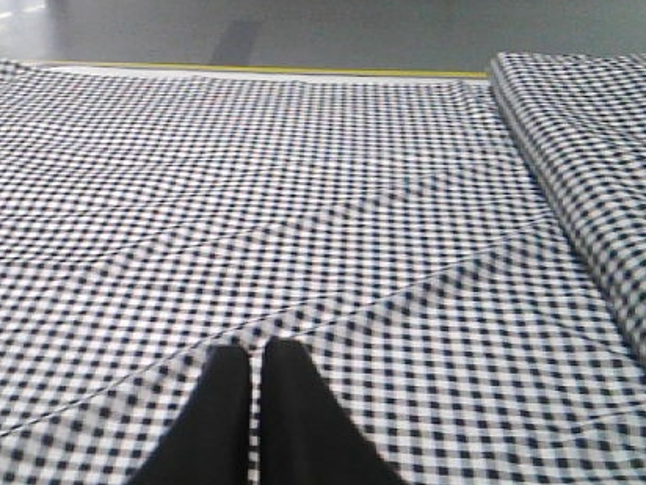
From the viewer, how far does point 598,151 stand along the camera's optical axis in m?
1.093

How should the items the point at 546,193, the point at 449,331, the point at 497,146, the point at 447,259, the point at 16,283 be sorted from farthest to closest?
the point at 497,146 → the point at 546,193 → the point at 447,259 → the point at 16,283 → the point at 449,331

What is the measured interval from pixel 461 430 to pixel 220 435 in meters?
0.680

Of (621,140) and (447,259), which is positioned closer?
(447,259)

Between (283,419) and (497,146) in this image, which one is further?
(497,146)

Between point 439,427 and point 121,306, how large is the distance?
1.248 ft

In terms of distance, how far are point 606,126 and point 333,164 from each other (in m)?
0.406

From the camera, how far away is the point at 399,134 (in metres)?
1.340

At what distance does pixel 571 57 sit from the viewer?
1.461m

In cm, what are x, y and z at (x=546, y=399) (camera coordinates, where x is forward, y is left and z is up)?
(77.5, -21.2, -14.9)

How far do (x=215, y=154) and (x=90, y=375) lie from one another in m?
0.556

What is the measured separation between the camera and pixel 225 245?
3.300 feet

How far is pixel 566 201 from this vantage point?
1043mm

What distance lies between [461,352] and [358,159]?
48.9 centimetres

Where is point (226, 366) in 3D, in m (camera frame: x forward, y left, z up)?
(0.115, 0.014, -0.018)

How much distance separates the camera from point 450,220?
1.076m

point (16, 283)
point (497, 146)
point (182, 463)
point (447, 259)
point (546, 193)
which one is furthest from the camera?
point (497, 146)

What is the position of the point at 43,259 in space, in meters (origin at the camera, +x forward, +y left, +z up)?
(0.969, 0.357, -0.023)

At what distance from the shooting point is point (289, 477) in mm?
83

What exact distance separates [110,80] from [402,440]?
43.61 inches

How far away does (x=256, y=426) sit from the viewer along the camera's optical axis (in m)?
0.337

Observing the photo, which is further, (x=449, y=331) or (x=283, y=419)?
(x=449, y=331)

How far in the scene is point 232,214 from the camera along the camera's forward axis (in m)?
1.079
